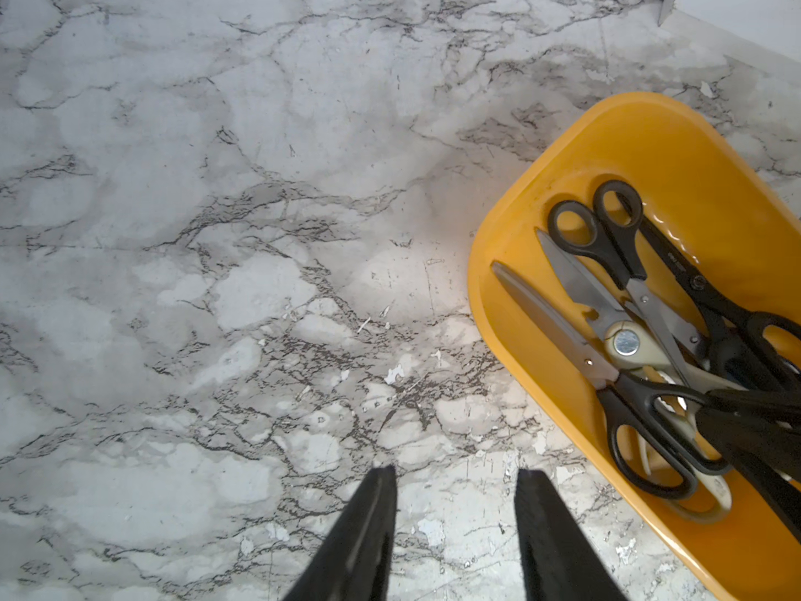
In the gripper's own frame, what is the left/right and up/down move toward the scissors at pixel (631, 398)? Right: 10.4 centimeters, down: 7.0 centimeters.
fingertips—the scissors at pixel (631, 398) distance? Approximately 16.2 centimeters.
